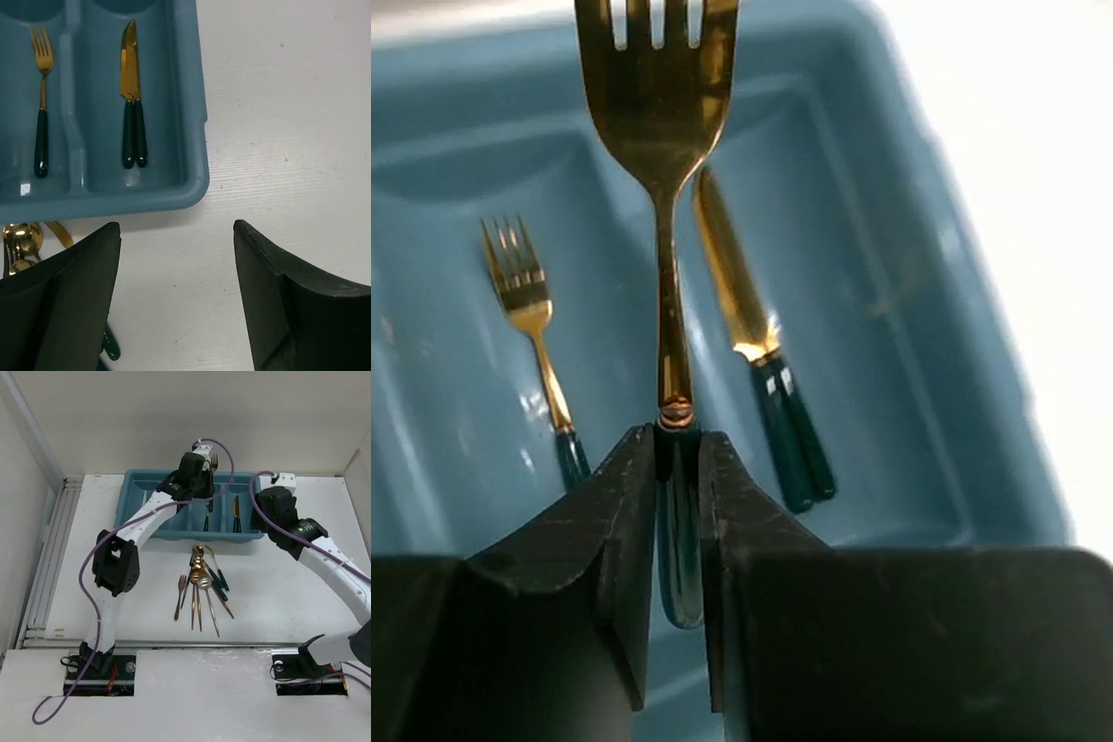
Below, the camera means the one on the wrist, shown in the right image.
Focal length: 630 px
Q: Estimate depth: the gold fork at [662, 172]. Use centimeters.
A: 12.6 centimeters
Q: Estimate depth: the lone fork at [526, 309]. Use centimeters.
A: 29.6 centimeters
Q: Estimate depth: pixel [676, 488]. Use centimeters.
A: 13.3 centimeters
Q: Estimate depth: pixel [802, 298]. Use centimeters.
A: 35.1 centimeters
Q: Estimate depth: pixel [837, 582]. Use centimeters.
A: 3.3 centimeters
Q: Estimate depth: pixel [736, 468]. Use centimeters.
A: 11.4 centimeters
